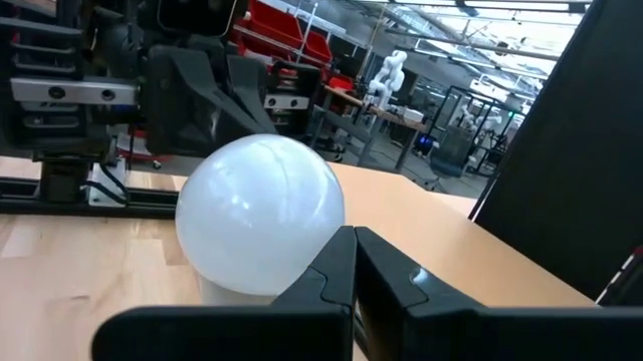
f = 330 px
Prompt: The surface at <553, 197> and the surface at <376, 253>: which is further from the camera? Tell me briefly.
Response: The surface at <553, 197> is more distant.

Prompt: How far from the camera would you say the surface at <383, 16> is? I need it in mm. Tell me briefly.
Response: Depth: 5192 millimeters.

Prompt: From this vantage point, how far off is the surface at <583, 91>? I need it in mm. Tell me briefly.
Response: It's roughly 980 millimeters from the lens.

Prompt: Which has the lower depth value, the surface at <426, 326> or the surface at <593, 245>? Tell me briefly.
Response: That's the surface at <426, 326>.

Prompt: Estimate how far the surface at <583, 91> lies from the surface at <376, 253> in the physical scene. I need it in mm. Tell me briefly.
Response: Close to 1226 millimeters.

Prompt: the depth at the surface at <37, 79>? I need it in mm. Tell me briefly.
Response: Around 176 millimeters.

